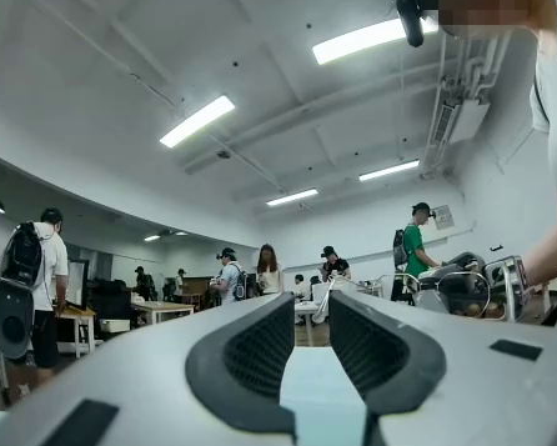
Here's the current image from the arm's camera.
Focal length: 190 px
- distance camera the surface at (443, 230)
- approx. 359.5 cm
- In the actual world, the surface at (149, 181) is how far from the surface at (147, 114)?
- approx. 113.8 cm
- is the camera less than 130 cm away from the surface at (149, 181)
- no
